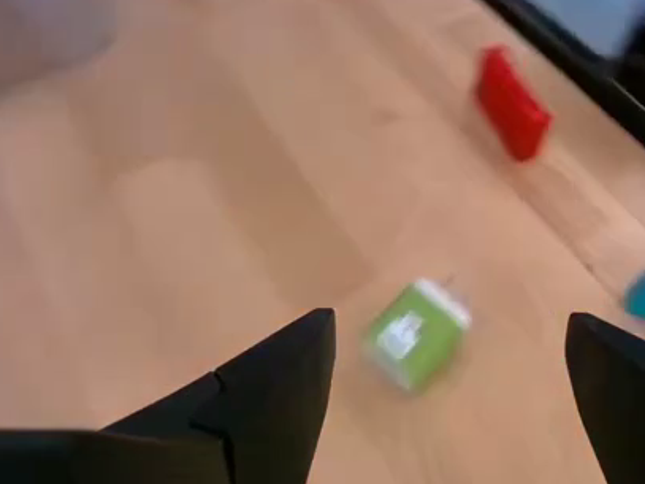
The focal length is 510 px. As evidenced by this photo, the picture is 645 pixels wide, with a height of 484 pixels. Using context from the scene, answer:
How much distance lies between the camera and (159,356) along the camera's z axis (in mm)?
250

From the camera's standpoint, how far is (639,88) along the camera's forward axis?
28.4 cm

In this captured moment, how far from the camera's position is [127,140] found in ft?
1.038

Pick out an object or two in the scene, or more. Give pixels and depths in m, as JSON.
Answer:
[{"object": "mint-green cap", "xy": [416, 334], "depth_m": 0.211}, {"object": "red bar", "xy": [512, 103], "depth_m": 0.278}]

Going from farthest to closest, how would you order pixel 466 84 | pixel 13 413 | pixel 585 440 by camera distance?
pixel 466 84 → pixel 13 413 → pixel 585 440

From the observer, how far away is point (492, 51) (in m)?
0.289

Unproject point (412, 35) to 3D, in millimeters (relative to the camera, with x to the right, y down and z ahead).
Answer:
(63, -142, 348)

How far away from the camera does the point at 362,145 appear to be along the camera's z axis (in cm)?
30.3

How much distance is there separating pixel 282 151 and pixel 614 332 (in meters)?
0.241

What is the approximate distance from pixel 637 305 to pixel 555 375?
5.5cm

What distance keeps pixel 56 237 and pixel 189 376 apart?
0.108 m

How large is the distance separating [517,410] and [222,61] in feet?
0.900

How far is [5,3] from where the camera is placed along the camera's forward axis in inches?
15.07

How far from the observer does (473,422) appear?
0.724ft

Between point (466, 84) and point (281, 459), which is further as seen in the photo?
point (466, 84)

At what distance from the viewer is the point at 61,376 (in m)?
0.249

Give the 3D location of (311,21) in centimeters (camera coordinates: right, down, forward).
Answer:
(-0.6, -15.2, 35.9)

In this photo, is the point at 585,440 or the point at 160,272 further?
the point at 160,272
